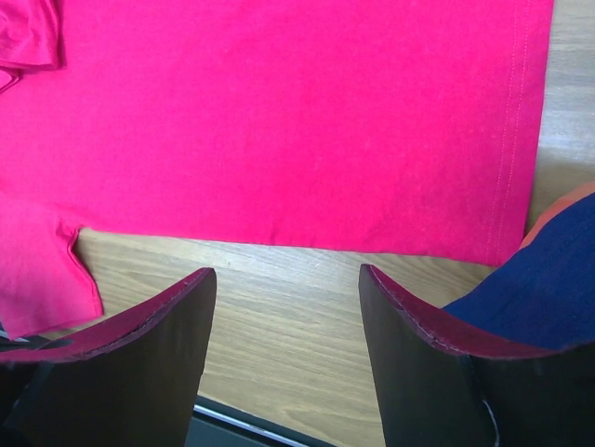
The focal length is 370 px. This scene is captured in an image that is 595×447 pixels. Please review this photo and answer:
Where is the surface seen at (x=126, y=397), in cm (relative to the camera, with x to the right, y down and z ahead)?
(-3.5, 3.4, 7.3)

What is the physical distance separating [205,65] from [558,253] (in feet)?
0.963

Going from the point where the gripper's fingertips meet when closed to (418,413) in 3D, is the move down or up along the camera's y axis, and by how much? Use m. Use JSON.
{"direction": "down", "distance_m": 0.020}

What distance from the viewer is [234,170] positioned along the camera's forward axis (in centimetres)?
32.3

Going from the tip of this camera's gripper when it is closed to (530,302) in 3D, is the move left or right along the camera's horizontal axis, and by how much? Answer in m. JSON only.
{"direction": "right", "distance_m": 0.098}

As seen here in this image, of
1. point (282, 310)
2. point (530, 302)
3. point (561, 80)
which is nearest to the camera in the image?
point (530, 302)

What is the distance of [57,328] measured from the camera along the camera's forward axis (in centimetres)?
42.8

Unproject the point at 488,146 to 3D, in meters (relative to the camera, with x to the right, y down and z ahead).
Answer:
(0.133, -0.056, 0.256)

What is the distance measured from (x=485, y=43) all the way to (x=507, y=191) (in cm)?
10.2

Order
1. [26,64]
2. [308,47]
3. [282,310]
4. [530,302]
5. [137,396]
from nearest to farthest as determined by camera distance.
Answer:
[137,396] → [530,302] → [308,47] → [282,310] → [26,64]

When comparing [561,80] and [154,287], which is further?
[154,287]

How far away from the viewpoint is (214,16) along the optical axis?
0.308m

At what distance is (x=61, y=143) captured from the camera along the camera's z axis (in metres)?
0.384

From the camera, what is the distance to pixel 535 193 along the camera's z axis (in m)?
0.251

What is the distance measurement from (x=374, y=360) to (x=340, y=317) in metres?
0.191

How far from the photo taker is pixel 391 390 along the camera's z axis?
3.89 inches

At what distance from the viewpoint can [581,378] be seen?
1.44 inches

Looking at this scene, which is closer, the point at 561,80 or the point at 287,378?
the point at 561,80

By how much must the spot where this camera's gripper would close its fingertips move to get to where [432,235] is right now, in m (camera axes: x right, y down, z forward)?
(0.106, -0.012, 0.128)

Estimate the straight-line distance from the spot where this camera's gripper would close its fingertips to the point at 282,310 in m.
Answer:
0.189

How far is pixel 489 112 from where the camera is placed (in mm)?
253

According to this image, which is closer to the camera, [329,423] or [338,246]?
[338,246]

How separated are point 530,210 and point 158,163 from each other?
31.4 cm

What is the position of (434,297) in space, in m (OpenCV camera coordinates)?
(0.105, 0.055, 0.284)

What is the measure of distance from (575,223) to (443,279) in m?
0.138

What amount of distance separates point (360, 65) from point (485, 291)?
0.190 meters

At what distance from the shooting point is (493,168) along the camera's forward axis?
0.843 ft
